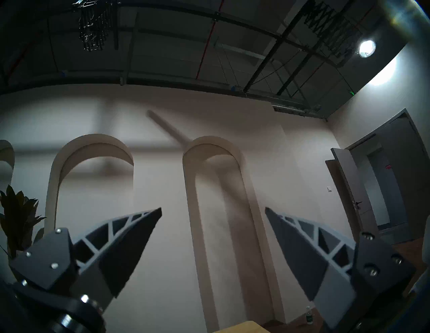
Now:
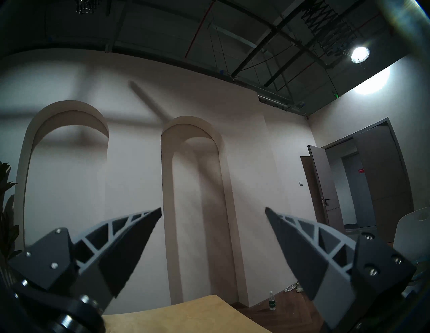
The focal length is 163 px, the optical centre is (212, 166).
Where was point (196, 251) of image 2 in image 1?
[227, 271]
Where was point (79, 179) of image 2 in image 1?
[108, 208]
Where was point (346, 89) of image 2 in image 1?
[361, 85]
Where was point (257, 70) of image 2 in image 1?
[268, 80]
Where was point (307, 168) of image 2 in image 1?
[334, 172]
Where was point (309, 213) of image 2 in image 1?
[341, 219]
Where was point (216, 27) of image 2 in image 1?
[221, 45]
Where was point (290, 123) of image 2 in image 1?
[309, 128]
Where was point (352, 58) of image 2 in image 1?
[360, 53]
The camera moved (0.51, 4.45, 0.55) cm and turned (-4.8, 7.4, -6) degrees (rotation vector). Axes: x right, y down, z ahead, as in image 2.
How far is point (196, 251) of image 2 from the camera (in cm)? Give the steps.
Same point in image 1: (227, 271)
Lens distortion: too large to triangulate
Depth ≈ 167.3 cm
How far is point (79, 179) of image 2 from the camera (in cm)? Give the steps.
Same point in image 1: (108, 208)
Lens distortion: too large to triangulate
Depth ≈ 137.7 cm
